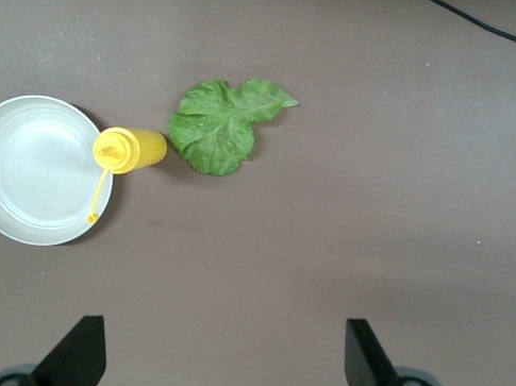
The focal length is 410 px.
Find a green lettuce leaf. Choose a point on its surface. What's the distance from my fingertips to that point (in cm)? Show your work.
Where the fingertips would meet: pixel (228, 328), depth ~ 16.4 cm
Green lettuce leaf: pixel (222, 123), depth ~ 53.6 cm
Ahead = object depth - fingertip depth = 53.6 - 16.4 = 37.2 cm
Right of the fingertips ~ -3.2 cm
Down from the fingertips ~ -13.0 cm
Straight-line distance = sqrt(ahead**2 + right**2 + down**2) = sqrt(37.2**2 + (-3.2)**2 + (-13.0)**2) = 39.5 cm
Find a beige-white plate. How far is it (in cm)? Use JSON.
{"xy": [29, 169], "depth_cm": 55.8}
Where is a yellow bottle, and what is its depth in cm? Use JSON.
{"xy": [125, 149], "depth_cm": 40.7}
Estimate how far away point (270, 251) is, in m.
0.568
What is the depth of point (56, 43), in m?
0.546
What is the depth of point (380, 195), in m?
0.557
